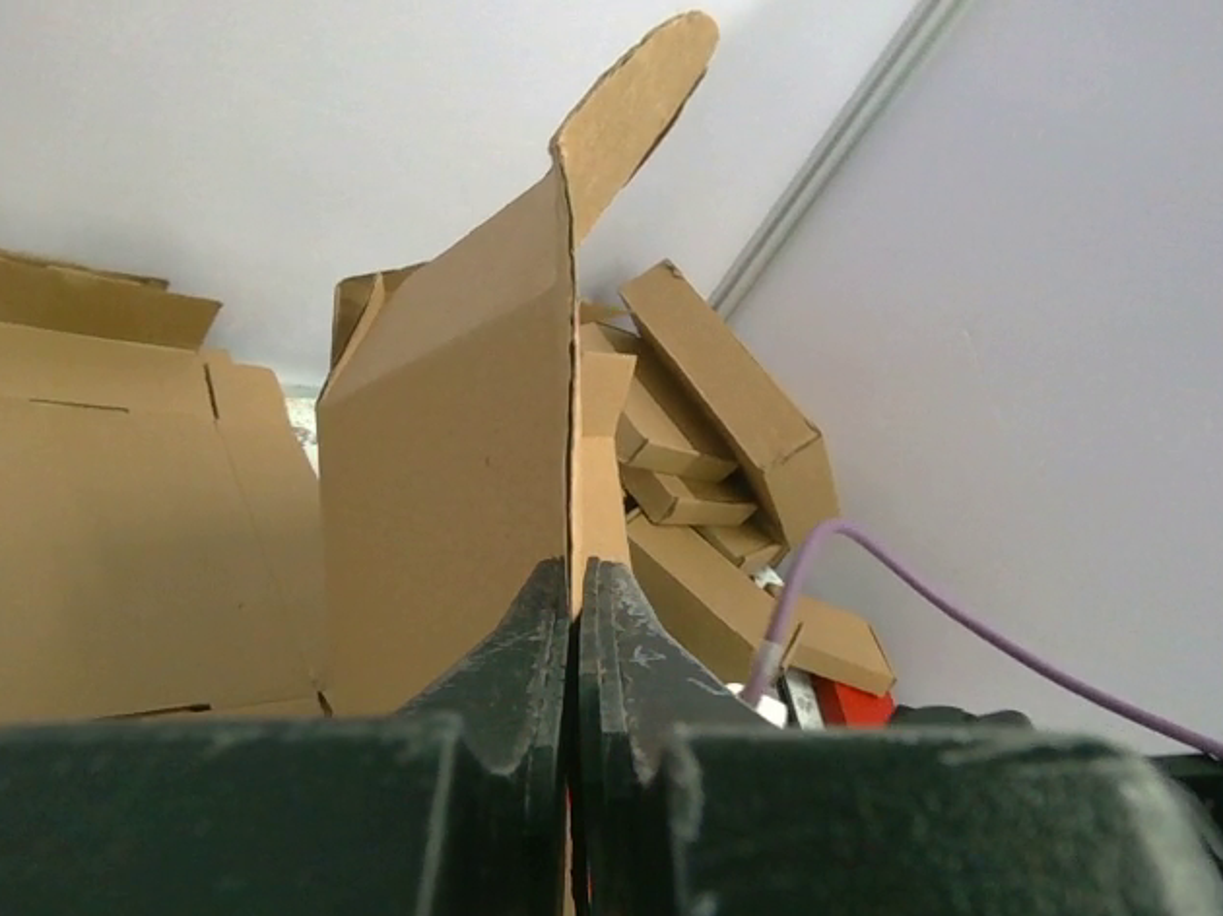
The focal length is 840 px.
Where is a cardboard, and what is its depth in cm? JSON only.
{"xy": [775, 437], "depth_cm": 71.2}
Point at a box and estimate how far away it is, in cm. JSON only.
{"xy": [49, 534], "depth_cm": 46.9}
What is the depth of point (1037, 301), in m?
0.81
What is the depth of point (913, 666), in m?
0.89
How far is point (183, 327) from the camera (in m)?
0.63
